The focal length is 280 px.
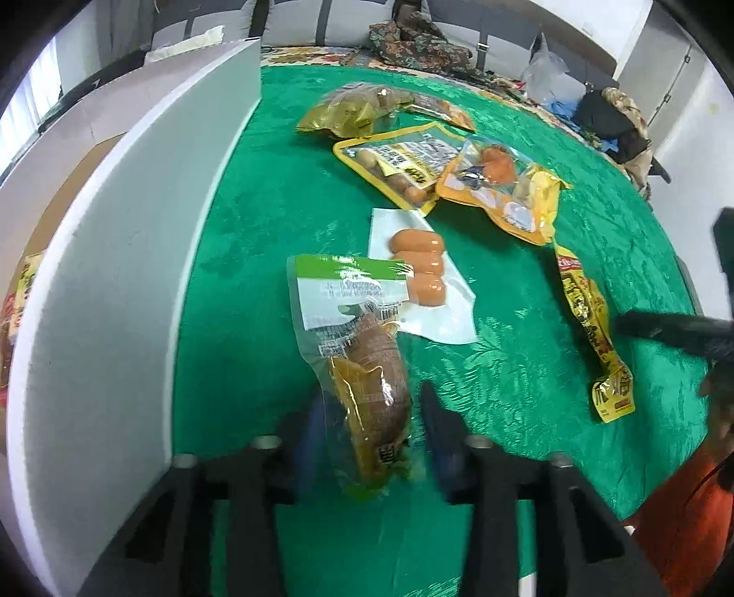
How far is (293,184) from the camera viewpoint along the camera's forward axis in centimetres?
20.4

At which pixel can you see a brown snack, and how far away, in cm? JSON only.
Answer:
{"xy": [362, 367], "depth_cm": 11.4}

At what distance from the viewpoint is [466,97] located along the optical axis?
0.401m

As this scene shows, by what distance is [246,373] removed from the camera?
0.136 m

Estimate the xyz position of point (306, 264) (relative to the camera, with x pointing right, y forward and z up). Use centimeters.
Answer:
(-3.4, 14.4, 2.6)

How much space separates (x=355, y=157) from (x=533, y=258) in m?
0.169

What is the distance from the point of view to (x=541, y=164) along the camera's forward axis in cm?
31.6

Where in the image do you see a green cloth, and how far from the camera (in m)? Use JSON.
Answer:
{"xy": [527, 367], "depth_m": 0.163}

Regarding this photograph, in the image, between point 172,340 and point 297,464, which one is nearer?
point 297,464

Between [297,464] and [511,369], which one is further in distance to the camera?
[511,369]

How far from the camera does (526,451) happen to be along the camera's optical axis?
13.8 cm

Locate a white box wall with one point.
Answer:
(114, 257)

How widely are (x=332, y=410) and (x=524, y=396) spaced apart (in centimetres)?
12.1

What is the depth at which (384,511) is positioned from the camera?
0.115 m

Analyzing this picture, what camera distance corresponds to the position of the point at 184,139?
11.7 cm

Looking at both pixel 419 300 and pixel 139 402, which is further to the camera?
pixel 419 300

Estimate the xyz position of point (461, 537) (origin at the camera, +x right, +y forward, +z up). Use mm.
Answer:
(49, 112, -120)

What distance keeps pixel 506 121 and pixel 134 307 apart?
56.6 centimetres

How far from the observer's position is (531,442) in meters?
0.141
